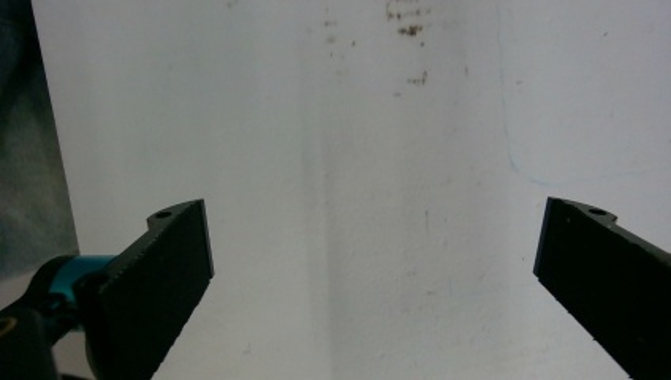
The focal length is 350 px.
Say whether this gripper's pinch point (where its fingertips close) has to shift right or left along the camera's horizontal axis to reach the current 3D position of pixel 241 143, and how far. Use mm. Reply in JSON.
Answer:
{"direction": "left", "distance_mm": 72}

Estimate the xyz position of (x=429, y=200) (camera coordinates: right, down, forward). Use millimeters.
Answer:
(67, 8, 245)

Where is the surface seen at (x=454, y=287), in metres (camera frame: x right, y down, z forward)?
(0.088, 0.072, 0.252)

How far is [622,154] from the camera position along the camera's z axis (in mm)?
252

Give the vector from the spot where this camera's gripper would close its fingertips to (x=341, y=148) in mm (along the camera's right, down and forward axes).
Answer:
(-5, -35, 124)

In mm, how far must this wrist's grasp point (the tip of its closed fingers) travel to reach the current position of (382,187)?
131

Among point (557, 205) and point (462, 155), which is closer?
point (557, 205)

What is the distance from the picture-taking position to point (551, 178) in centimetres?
25.0

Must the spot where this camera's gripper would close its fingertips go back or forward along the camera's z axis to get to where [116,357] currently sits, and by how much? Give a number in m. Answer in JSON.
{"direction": "back", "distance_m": 0.052}

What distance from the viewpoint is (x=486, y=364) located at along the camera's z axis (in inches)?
10.25

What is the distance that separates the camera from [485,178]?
9.69 inches

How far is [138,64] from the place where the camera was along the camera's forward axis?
22.2 centimetres

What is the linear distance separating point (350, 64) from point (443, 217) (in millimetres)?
126

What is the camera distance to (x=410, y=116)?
0.781ft

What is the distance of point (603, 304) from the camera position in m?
0.075

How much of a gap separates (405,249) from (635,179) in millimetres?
181

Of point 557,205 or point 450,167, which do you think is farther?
point 450,167

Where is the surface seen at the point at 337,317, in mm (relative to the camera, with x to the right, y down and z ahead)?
(2, 92, 248)

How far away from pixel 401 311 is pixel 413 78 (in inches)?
6.53

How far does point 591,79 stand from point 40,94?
0.444 m

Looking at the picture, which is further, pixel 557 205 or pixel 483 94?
pixel 483 94

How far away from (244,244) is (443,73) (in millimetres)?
181

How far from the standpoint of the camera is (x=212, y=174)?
232 mm

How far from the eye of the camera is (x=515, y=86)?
0.241m

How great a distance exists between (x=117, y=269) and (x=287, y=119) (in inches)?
7.09
